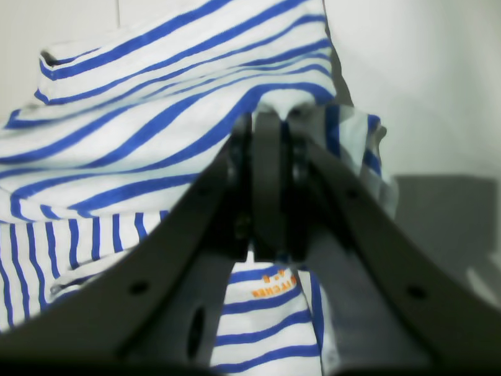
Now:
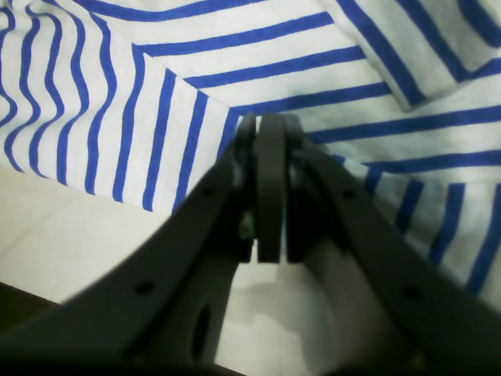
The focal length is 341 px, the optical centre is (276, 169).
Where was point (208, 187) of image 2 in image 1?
on the gripper
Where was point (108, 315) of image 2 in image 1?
on the gripper
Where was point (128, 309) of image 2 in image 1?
on the gripper
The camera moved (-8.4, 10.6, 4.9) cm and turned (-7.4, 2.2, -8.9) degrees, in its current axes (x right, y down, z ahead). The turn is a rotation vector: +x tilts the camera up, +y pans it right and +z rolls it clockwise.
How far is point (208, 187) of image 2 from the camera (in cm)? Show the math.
Match in image 1: it moves with the camera, so can't triangulate
Estimated depth ≈ 8.7 cm
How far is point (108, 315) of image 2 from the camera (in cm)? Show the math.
Match in image 1: it moves with the camera, so can't triangulate
Estimated depth ≈ 5.3 cm
